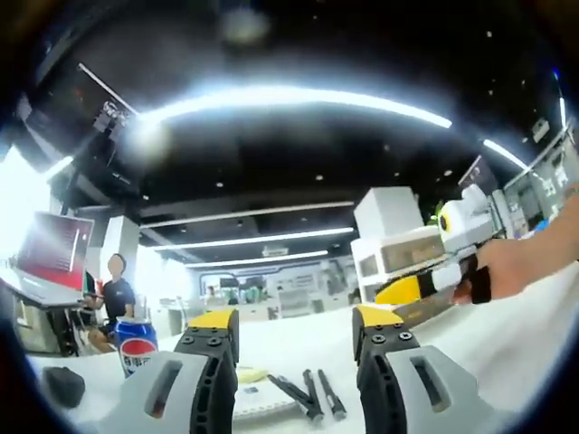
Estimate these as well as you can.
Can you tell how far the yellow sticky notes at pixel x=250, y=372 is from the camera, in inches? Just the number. 9.3
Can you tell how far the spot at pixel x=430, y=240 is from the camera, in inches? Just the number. 15.3
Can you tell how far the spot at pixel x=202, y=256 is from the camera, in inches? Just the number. 212.8
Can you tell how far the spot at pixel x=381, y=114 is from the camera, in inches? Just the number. 86.7
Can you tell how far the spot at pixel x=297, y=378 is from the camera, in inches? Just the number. 9.0
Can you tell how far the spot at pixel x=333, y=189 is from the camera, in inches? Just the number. 143.6
